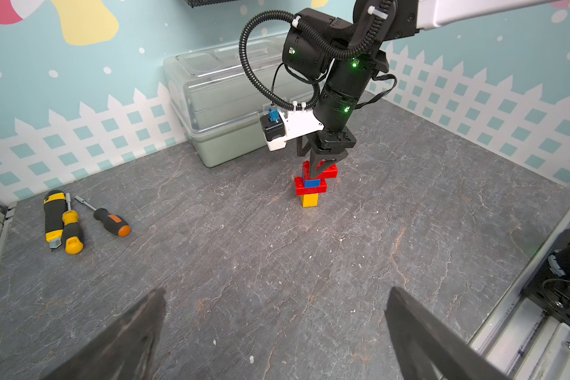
Relative to the gripper, how far over to the left or right is the yellow brick? Answer in a sentence.
Measured left/right from the fingertips, the yellow brick sits 3.0 inches to the right.

What is the depth gap between the gripper fingertips and the yellow brick, along the approach direction only? Answer in a sentence.
Counting only the direction the gripper points, the yellow brick is ahead of the jaw tips by 13.3 inches.

